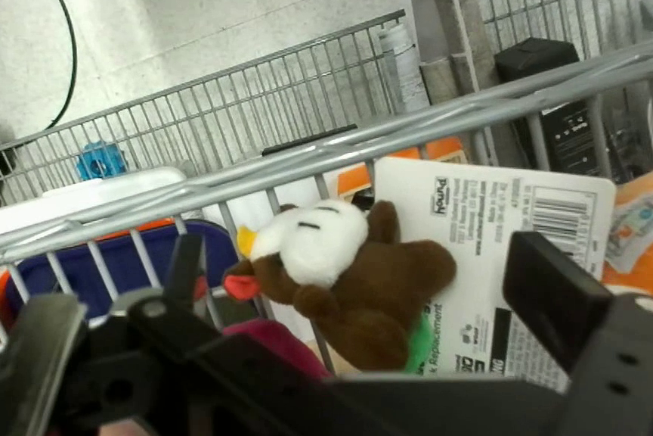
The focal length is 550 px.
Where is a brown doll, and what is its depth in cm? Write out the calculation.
Location: (329, 264)
Edges: (267, 224), (421, 313)
Size in pixels = sqrt((421 - 267)^2 + (313 - 224)^2) = 178 px
Real size ≈ 6.3 cm
Depth = focal length * real size / size in pixels = 550 * 6.3 / 178 = 19.5 cm
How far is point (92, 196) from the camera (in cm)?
69.1
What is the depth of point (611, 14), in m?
0.750
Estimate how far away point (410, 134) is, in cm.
21.3
